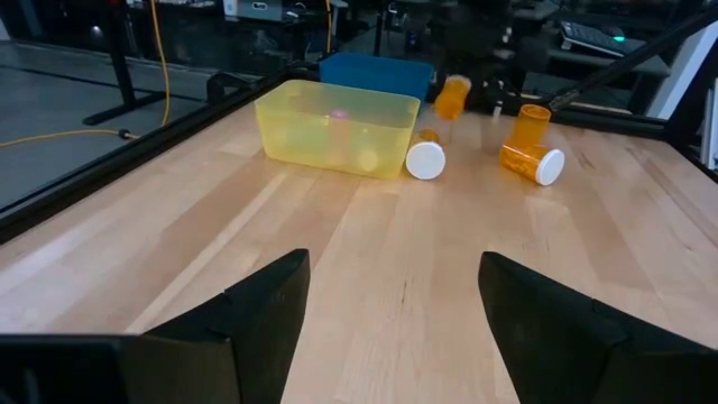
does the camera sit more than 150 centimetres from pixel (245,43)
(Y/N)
Y

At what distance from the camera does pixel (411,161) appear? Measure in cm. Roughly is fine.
44 centimetres.

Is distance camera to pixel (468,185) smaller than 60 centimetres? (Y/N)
Y

